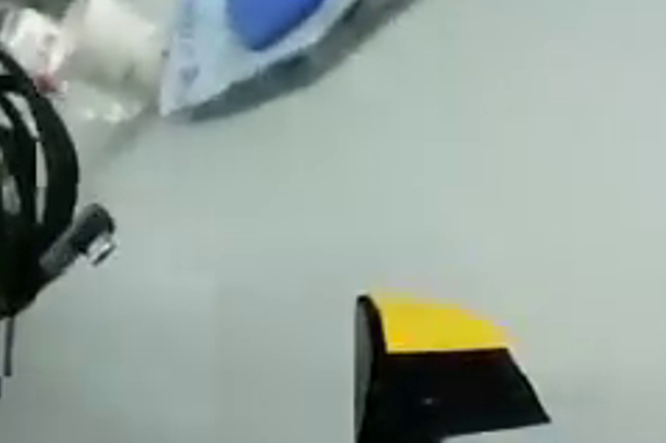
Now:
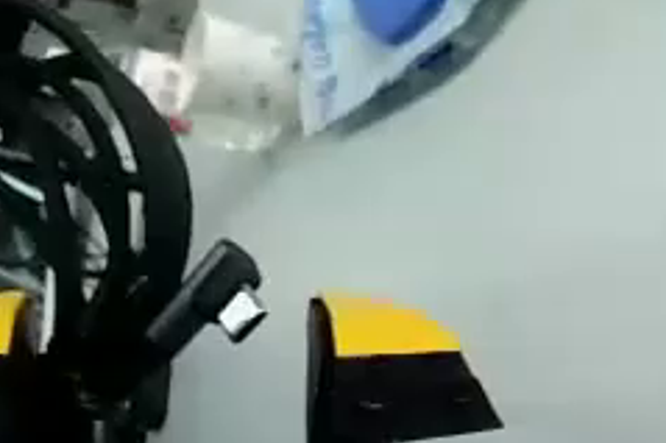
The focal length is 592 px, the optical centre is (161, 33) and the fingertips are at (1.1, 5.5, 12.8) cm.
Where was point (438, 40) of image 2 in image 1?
[292, 53]
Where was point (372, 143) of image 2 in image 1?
[220, 131]
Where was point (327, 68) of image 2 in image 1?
[191, 58]
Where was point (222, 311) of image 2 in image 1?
[69, 265]
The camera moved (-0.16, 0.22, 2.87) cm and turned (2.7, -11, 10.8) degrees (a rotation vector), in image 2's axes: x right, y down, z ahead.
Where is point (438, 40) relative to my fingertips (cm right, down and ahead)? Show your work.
Match in image 1: (292, 53)
Lens distortion: too large to triangulate
Depth ≈ 21.9 cm
Right of the camera ≈ 11.1 cm
Down from the camera ≈ 0.3 cm
From the fingertips = (right, down, depth) - fingertips = (11.1, 0.3, 21.9) - (1.1, 5.5, 12.8) = (10.0, -5.2, 9.1) cm
Between the fingers? no
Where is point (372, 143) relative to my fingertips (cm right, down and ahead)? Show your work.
Match in image 1: (220, 131)
Lens distortion: too large to triangulate
Depth ≈ 28.6 cm
Right of the camera ≈ 10.8 cm
Down from the camera ≈ 5.6 cm
From the fingertips = (right, down, depth) - fingertips = (10.8, 5.6, 28.6) - (1.1, 5.5, 12.8) = (9.7, 0.1, 15.8) cm
Between the fingers? no
